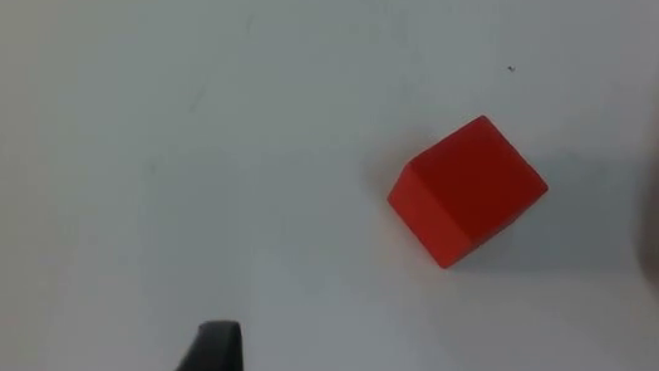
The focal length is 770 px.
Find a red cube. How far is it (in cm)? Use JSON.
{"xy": [467, 190], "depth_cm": 36.3}
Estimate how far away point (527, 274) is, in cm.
39.9
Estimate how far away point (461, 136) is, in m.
0.376
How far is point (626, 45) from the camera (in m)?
0.465
